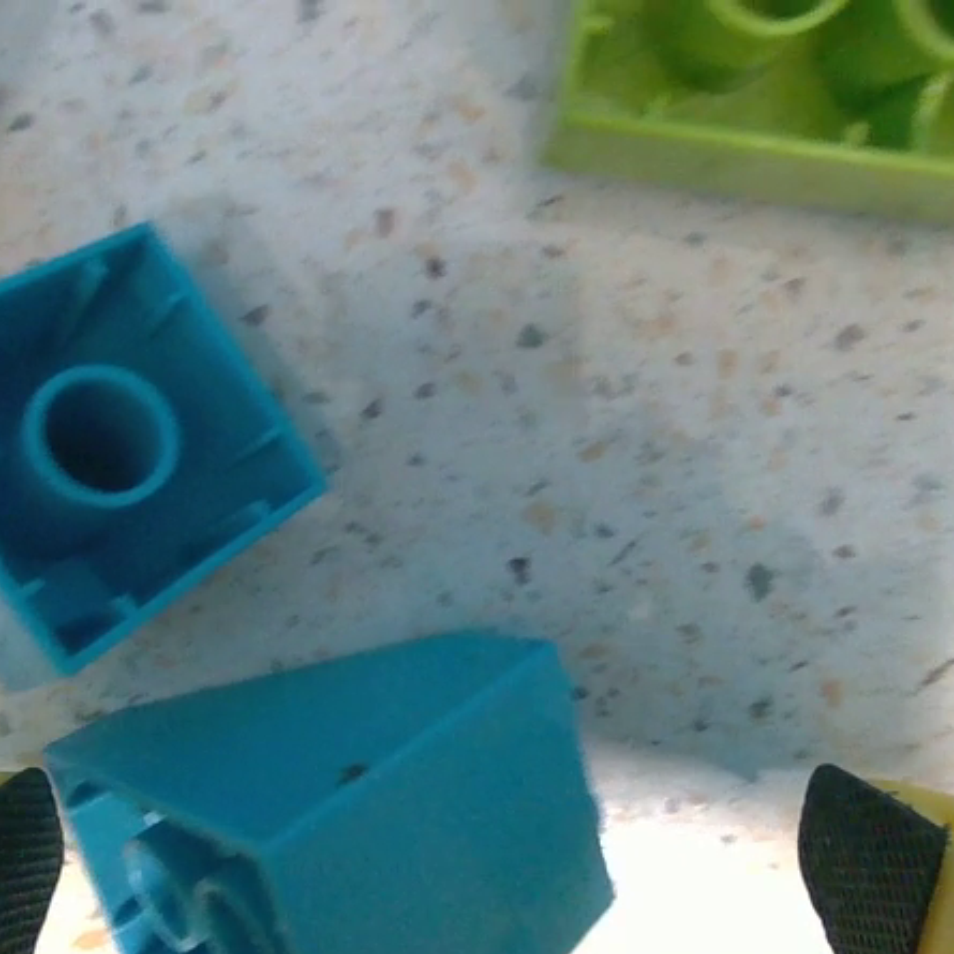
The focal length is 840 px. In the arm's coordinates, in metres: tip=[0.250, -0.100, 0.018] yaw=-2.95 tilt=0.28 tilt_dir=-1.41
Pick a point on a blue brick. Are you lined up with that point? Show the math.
Blue brick: pixel (356, 826)
Spot straight below the gripper: (431, 819)
Offset right in the image ≈ -0.007 m
Offset up in the image ≈ 0.013 m
Image right, in the arm's axes = (cos(yaw), sin(yaw)) = (cos(-2.95), sin(-2.95)) = (-0.982, -0.190)
Image up, in the arm's axes = (-sin(yaw), cos(yaw)) = (0.190, -0.982)
Move = offset right · image right + offset up · image up = -0.007 · (-0.982, -0.190) + 0.013 · (0.190, -0.982) = (0.009, -0.011) m
Target = tip + move = (0.250, -0.100) + (0.009, -0.011) = (0.259, -0.111) m
Length of the move = √(0.009² + (-0.011)²) = 0.014 m
Lined up (within 0.02 m)? 0.014 < 0.02, so yes
